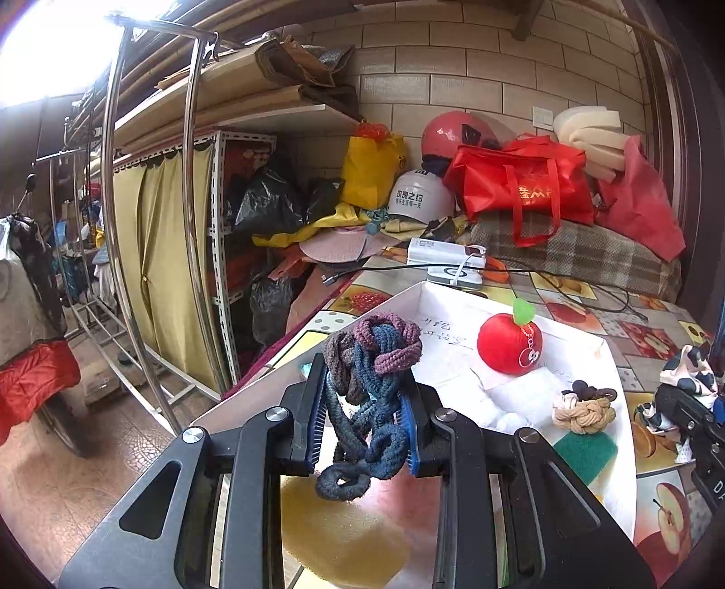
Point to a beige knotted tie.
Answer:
[582,415]

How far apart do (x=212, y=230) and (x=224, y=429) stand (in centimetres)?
80.1

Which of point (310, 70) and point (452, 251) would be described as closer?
point (452, 251)

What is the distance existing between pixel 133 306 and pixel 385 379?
1532 mm

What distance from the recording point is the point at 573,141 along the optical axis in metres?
0.519

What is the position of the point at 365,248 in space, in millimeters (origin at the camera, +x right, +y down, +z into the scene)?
(17, -124, 720)

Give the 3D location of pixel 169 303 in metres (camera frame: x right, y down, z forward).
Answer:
(-0.787, 0.027, 0.964)

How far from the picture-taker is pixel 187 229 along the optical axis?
578 millimetres

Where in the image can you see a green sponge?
(584, 448)

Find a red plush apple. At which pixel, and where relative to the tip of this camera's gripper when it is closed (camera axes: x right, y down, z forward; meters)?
[510,344], offset (0.135, 0.008, 0.091)

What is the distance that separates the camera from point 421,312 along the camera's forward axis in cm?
33.3

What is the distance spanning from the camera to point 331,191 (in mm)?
804

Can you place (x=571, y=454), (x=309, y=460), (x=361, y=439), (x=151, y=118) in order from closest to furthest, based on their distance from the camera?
(x=309, y=460) < (x=361, y=439) < (x=571, y=454) < (x=151, y=118)

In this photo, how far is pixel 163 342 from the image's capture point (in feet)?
3.520

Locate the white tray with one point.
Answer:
(607, 360)

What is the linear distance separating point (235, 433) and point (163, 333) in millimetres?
1308

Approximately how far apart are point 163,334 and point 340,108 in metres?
1.178

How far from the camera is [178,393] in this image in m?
0.976

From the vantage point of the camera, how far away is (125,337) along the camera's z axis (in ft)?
3.962

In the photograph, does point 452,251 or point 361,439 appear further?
point 452,251

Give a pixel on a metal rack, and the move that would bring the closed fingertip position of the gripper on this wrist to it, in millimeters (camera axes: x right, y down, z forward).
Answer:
[190, 226], offset (-413, -206, 449)

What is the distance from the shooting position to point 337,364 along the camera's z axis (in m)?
0.100
